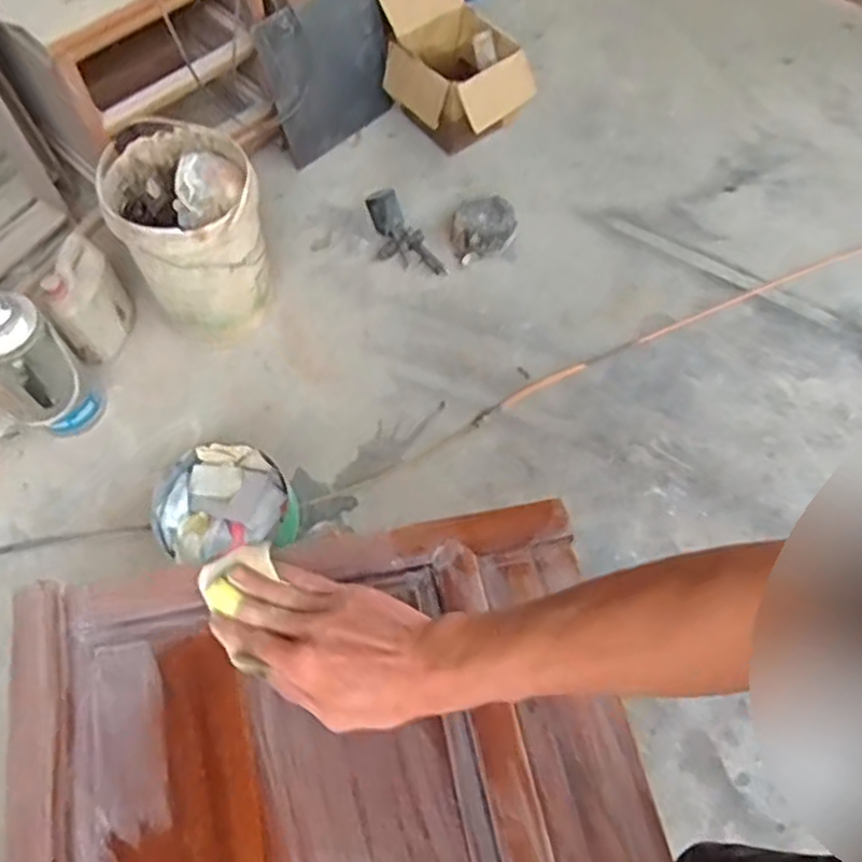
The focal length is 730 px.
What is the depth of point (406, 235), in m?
1.780
